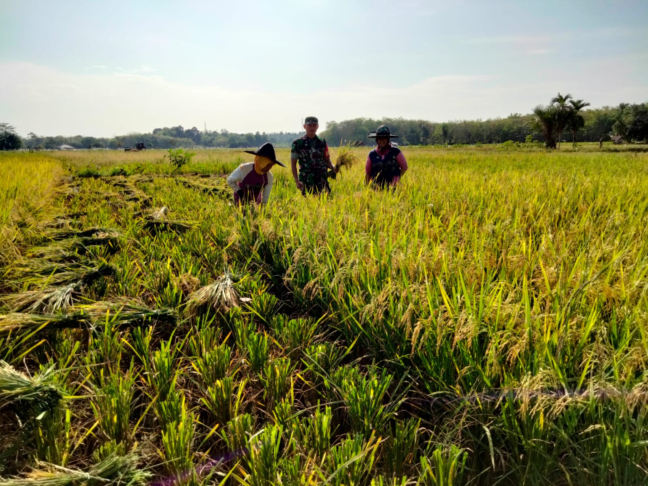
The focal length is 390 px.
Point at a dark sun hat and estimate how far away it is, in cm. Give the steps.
Location: (265, 153)
Edge pixels: (244, 150), (285, 166)
Size in the image = √((285 - 244)² + (166 - 150)²) = 44 px
True size ≈ 48.2 cm
Depth = focal length × true size / size in the image = 390 × 48.2 / 44 = 427.2 cm
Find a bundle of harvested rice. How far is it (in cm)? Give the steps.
Location: (122, 313)
Edge pixels: (71, 310), (175, 316)
Size in the image = √((175 - 71)² + (316 - 310)²) = 104 px
True size ≈ 64.5 cm
Depth = focal length × true size / size in the image = 390 × 64.5 / 104 = 241.9 cm
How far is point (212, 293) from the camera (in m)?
2.624
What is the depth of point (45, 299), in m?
2.537
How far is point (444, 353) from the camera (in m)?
1.964
